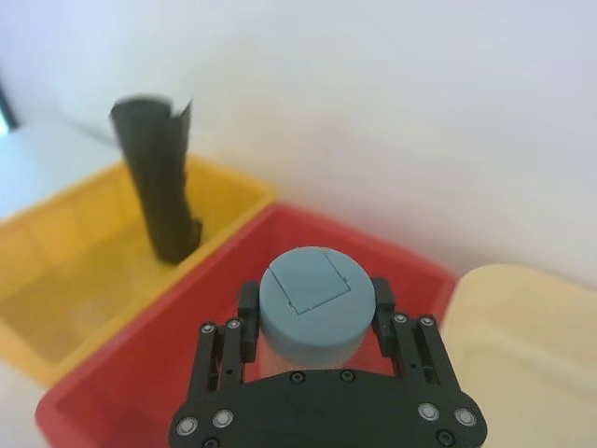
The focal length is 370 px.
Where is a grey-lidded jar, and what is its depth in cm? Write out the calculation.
Pixel: (316, 311)
Edge pixels: (259, 307), (375, 307)
Size in the image = 375 − 259 = 116 px
Real size ≈ 4.9 cm
Distance from the camera = focal length × real size / size in the image = 370 × 4.9 / 116 = 15.6 cm
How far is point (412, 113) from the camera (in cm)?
27.2
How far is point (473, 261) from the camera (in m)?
0.32
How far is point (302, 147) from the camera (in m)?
0.36
